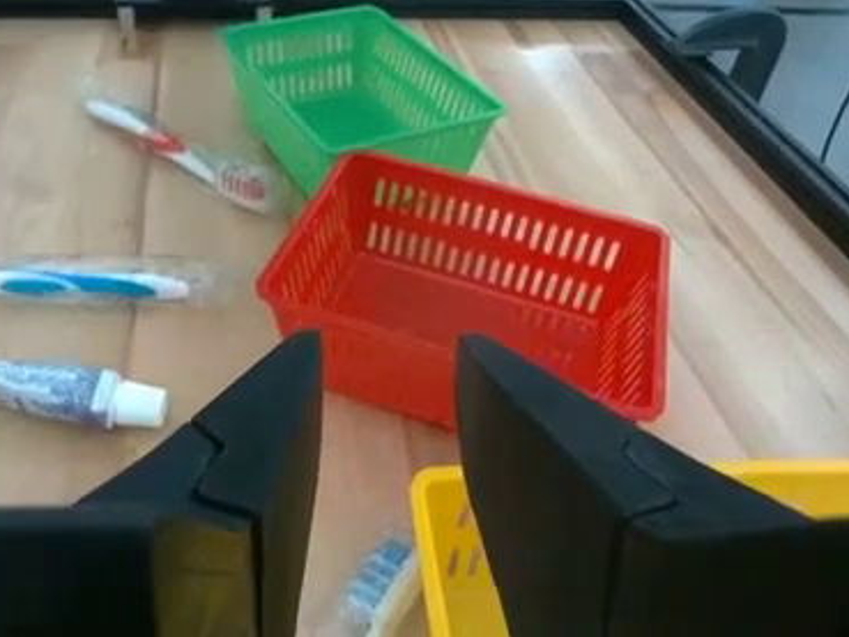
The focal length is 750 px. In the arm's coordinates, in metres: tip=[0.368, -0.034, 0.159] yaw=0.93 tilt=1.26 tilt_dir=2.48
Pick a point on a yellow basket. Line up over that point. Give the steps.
Yellow basket: pixel (827, 488)
Where the gripper would land: below the picture
Error right in the picture: about 0.153 m
Error up in the picture: about 0.061 m
Picture right, in the arm's axes = (cos(yaw), sin(yaw)) = (cos(0.93), sin(0.93)) = (0.598, 0.802)
Picture up, in the arm's axes = (-sin(yaw), cos(yaw)) = (-0.802, 0.598)
Move = error right * picture right + error up * picture up = 0.153 * (0.598, 0.802) + 0.061 * (-0.802, 0.598) = (0.043, 0.159) m
Goal = tip + move = (0.368, -0.034) + (0.043, 0.159) = (0.411, 0.125) m
Distance to move = sqrt(0.043^2 + 0.159^2) = 0.165 m
Lined up before the move (within 0.02 m)? 0.165 >= 0.02, so no
